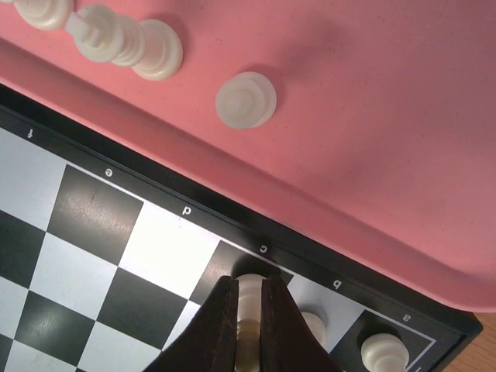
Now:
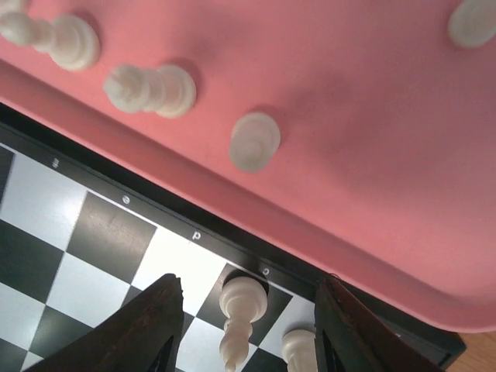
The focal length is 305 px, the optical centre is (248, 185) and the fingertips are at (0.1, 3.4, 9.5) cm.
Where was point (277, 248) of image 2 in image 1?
[274, 222]
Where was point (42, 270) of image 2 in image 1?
[23, 252]
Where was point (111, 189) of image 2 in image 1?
[92, 161]
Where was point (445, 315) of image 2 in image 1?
[459, 294]
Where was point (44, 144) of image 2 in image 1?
[17, 112]
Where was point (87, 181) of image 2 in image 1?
[66, 153]
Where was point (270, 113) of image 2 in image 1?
[264, 73]
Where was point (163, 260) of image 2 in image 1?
[152, 238]
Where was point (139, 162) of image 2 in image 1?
[119, 129]
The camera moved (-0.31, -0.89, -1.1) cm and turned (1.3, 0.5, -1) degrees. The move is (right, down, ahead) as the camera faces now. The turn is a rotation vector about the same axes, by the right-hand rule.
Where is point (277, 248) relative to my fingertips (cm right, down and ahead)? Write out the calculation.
Same point in image 1: (274, 222)
Lens distortion: small
Without the rotation = (274, 222) rotated by (-1.3, -0.5, 1) degrees = (271, 229)
Parallax in y = 229 - 248 = -19 px
Pixels from centre = 229 - 185 = 44 px
Depth = (focal length * move down - pixels from centre * move ahead) / parallax = (305 * (-0.89) - 44 * (-1.1)) / (-19) = (-271.45 - (-48.4)) / (-19) = -223.05 / (-19) = 11.7 cm
Right of the camera = (x - centre x) * depth / focal length = (277 - 248) * 11.7 / 305 = 1.1 cm
Down from the camera = (y - centre y) * depth / focal length = (248 - 185) * 11.7 / 305 = 2.4 cm
From the fingertips = (right, down, depth) - fingertips = (1.1, 2.4, 11.7) - (0.1, 3.4, 9.5) = (1.0, -1.0, 2.2) cm
Would the fingertips close on that exact spot? no
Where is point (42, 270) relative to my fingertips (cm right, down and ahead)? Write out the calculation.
Same point in image 1: (23, 252)
Lens distortion: small
Without the rotation = (23, 252) rotated by (-1.3, -0.5, 1) degrees = (16, 256)
Parallax in x = 16 - 42 = -26 px
Pixels from centre = 16 - 248 = -232 px
Depth = (focal length * move right - pixels from centre * move ahead) / parallax = (305 * (-0.31) - (-232) * (-1.1)) / (-26) = (-94.55 - 255.2) / (-26) = -349.75 / (-26) = 13.5 cm
Right of the camera ≈ -9.3 cm
Down from the camera ≈ 3.8 cm
From the fingertips = (right, down, depth) - fingertips = (-9.3, 3.8, 13.5) - (0.1, 3.4, 9.5) = (-9.4, 0.4, 4.0) cm
Would the fingertips close on that exact spot? no
